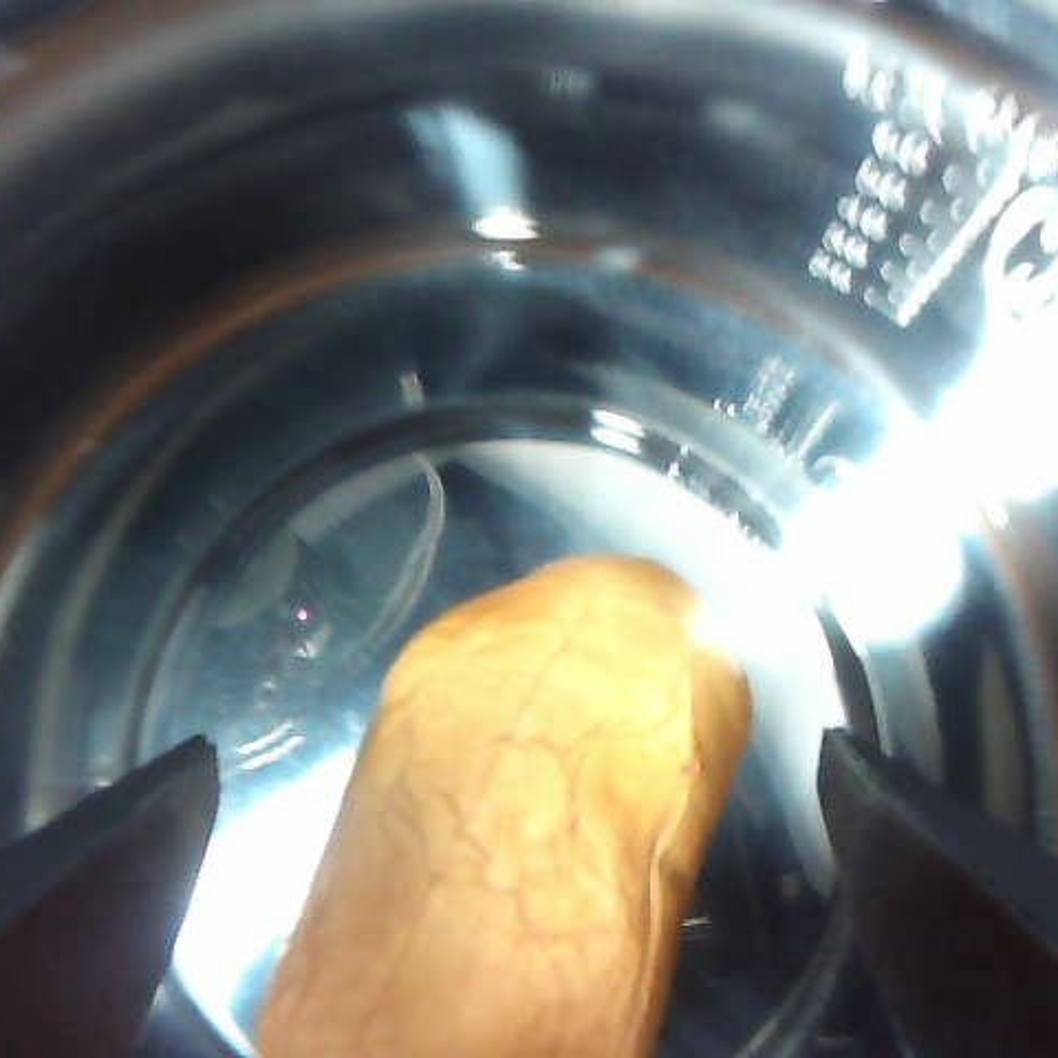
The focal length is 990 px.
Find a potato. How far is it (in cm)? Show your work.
Pixel: (556, 739)
Endpoints: (352, 776), (693, 881)
Apparent size = sqrt((693 - 352)^2 + (881 - 776)^2) = 357 px
Physical size: about 4.2 cm
Depth = focal length * physical size / apparent size = 990 * 4.2 / 357 = 11.6 cm
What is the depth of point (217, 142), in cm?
14.8
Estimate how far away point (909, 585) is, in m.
0.172
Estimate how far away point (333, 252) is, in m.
0.173
